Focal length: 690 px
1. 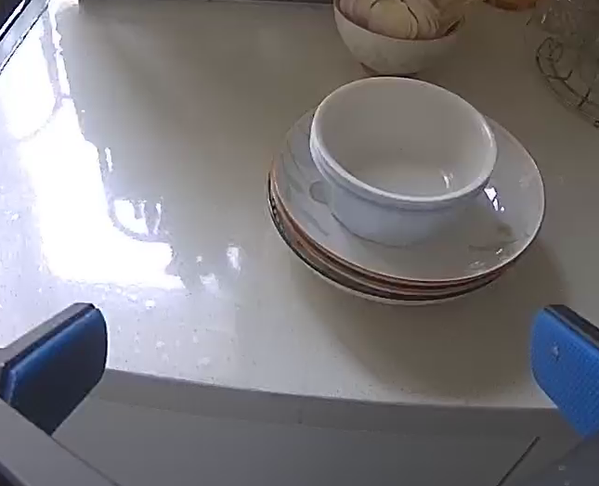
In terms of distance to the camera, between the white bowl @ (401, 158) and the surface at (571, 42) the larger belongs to the surface at (571, 42).
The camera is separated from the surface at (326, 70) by 615 mm.
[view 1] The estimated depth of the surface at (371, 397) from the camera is 407 mm.
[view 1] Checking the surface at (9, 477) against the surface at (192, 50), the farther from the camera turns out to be the surface at (192, 50).
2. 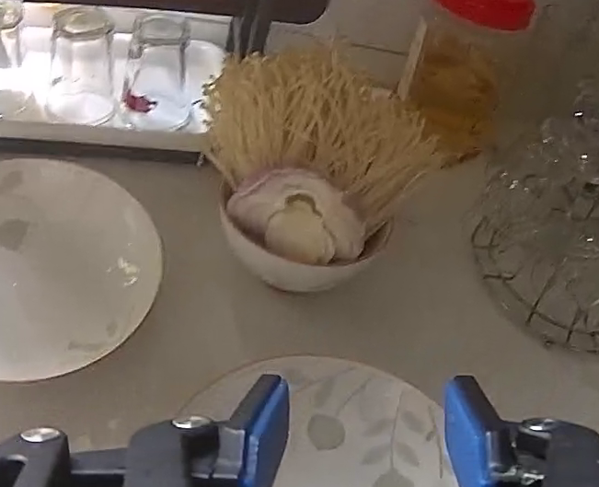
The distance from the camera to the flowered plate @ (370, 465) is 387 mm.
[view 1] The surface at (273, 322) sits 437 mm from the camera.
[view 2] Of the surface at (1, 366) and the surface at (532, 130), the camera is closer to the surface at (1, 366).
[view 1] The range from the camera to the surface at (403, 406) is 409 mm.
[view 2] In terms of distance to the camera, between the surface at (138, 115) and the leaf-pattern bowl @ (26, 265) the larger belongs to the surface at (138, 115).
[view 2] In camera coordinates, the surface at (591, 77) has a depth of 588 mm.
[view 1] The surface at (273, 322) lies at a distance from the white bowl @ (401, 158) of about 151 mm.
